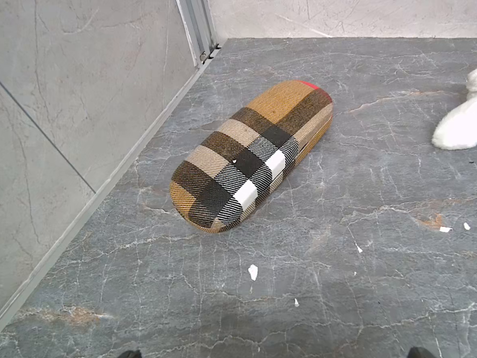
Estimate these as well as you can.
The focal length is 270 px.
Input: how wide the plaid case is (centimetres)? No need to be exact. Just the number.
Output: 6
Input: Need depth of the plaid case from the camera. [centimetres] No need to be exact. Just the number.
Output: 18
